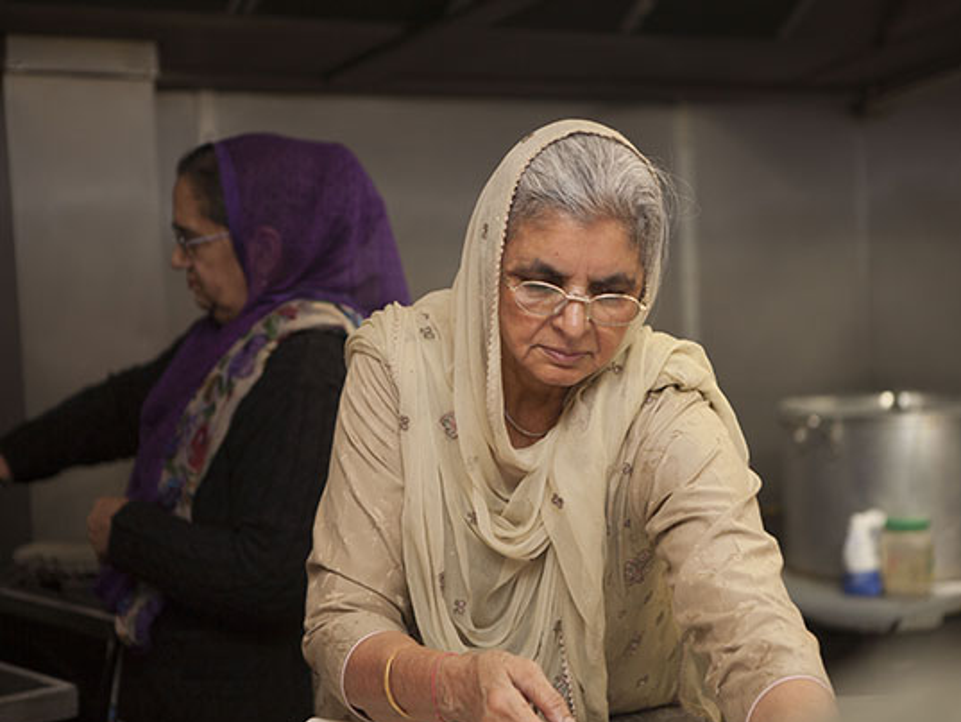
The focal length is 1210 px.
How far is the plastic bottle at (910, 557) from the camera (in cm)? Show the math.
Edge pixels: (906, 517), (906, 598)
Physical span ≈ 16.6 cm
Span in the image = 598 - 517 = 81 px
Depth = focal length × physical span / span in the image = 1210 × 16.6 / 81 = 248.0 cm
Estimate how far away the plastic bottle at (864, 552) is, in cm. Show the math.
Edge pixels: (865, 510), (860, 596)
Physical span ≈ 17.9 cm
Span in the image = √((865 - 860)² + (596 - 510)²) = 86 px
Depth = focal length × physical span / span in the image = 1210 × 17.9 / 86 = 251.8 cm
